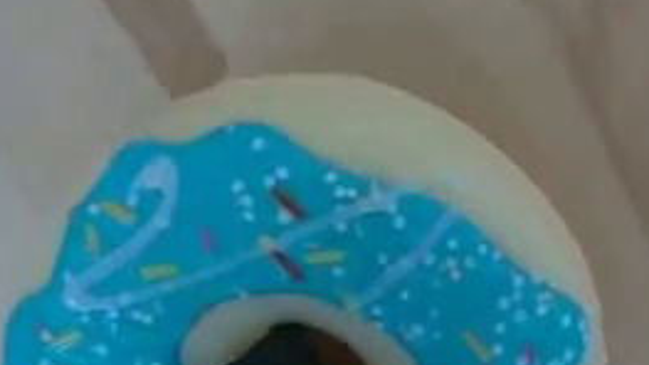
point (112, 119) z-depth: 13 cm
lens-to-point (299, 240) distance: 10 cm
depth of point (223, 178): 10 cm
spatial distance point (43, 20) to point (549, 277): 9 cm
point (462, 198) distance from viewpoint: 10 cm
nearest to cam (point (43, 20)|point (549, 277)): point (549, 277)
distance camera to point (134, 294): 11 cm
point-to-point distance point (462, 198)–point (112, 119): 6 cm
